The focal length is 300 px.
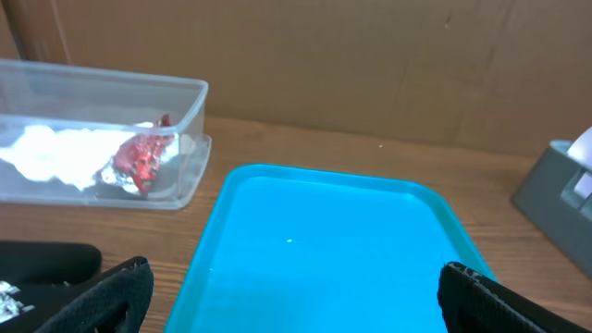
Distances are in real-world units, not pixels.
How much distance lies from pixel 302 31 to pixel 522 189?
17.15 inches

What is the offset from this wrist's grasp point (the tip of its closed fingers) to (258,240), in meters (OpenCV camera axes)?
(-0.042, 0.046, 0.233)

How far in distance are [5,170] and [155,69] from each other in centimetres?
32.5

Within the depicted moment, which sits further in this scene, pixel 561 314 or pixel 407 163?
pixel 407 163

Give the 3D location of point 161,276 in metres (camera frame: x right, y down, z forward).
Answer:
(-0.127, 0.101, 0.278)

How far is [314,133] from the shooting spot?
59.3cm

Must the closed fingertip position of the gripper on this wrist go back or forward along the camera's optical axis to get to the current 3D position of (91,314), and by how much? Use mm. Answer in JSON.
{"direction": "back", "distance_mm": 27}

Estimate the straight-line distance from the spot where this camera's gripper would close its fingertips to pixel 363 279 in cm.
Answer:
23.1

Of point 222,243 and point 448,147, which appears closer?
point 222,243

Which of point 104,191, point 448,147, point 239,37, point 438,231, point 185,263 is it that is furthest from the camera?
point 448,147

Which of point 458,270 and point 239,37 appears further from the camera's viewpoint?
point 239,37

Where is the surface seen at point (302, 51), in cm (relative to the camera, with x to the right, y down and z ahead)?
(1.0, -21.0, 54.1)

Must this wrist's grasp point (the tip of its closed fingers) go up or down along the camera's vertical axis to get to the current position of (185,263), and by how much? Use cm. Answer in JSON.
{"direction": "down", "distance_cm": 6.0}

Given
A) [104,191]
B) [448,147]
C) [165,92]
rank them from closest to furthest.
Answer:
[104,191] → [165,92] → [448,147]

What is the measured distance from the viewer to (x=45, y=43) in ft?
1.854

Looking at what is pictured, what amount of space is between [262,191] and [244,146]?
132 millimetres

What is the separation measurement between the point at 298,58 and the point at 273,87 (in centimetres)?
7.2

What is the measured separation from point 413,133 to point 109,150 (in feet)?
1.769

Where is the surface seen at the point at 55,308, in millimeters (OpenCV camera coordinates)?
(-50, 29, 61)

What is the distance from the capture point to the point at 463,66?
1.802ft

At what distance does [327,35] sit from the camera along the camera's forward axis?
52.5cm

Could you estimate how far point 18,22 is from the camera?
549 mm

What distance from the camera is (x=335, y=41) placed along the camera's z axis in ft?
1.738

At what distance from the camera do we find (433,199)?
420 millimetres

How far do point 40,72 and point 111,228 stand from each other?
0.289m

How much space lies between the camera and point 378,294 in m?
0.289

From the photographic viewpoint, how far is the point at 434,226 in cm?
38.7
